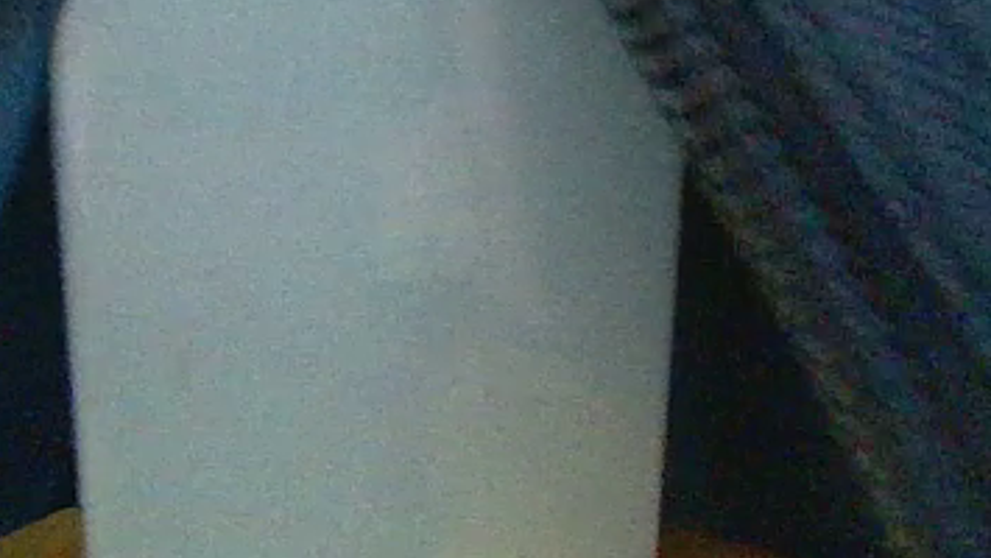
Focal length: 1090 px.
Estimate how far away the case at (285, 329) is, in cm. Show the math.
True size ≈ 3.5 cm
Opposite edges: (68, 329), (671, 329)
Size in pixels = 671 − 68 = 603 px
Distance = focal length × true size ÷ size in pixels = 1090 × 3.5 ÷ 603 = 6.3 cm
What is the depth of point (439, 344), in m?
0.063
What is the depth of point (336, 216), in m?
0.062
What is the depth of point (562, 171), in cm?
6.2
